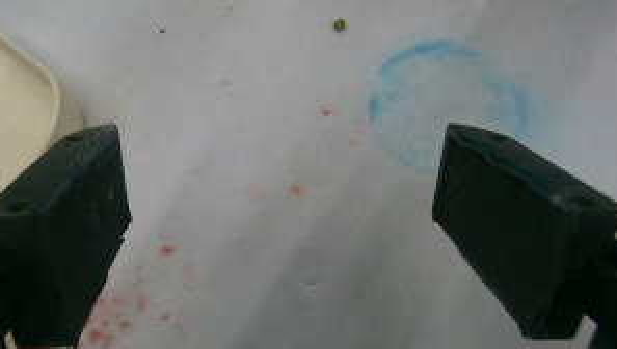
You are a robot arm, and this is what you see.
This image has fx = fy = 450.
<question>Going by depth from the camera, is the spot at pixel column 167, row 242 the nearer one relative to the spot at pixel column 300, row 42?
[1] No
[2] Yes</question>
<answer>2</answer>
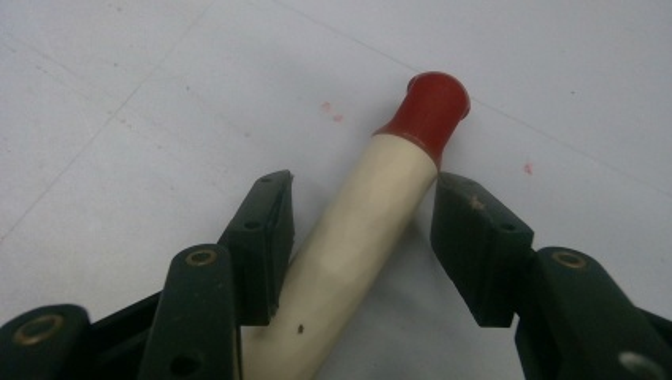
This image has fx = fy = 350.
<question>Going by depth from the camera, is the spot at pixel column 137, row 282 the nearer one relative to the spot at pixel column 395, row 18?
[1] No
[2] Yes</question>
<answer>2</answer>
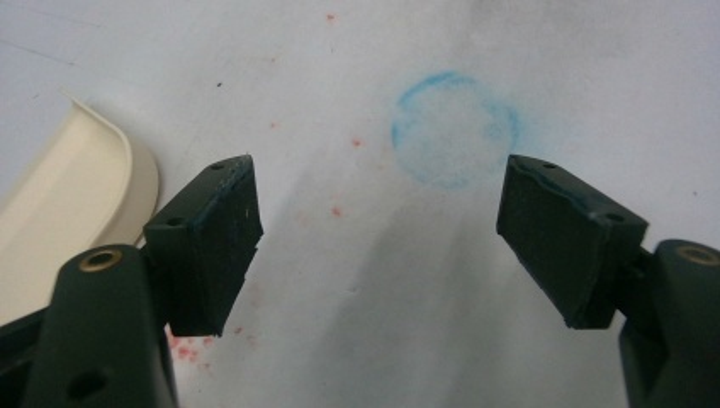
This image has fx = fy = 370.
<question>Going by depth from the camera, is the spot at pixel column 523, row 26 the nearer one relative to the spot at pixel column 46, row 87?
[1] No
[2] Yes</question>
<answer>2</answer>
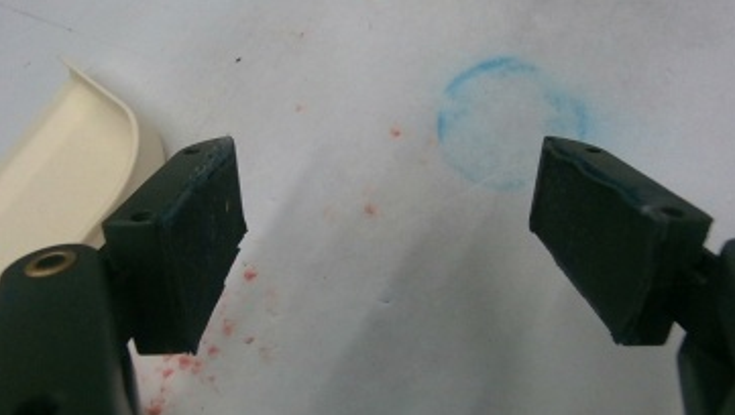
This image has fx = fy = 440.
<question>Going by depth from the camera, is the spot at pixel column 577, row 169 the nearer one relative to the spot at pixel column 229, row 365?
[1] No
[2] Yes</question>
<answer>2</answer>
